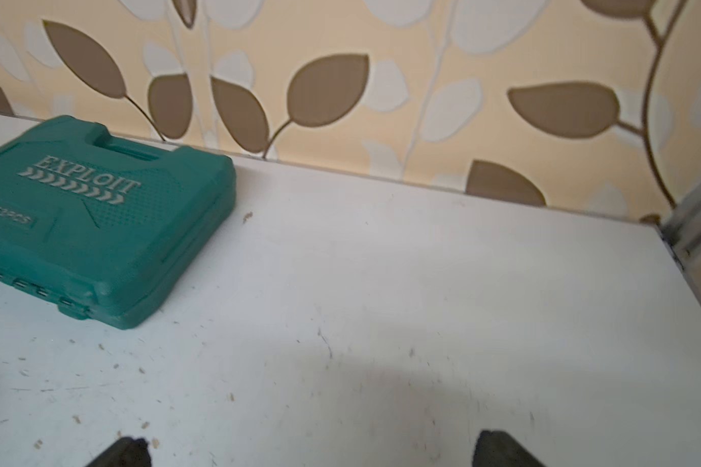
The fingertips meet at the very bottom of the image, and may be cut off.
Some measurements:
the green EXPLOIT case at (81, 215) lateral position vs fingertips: 20 centimeters to the left
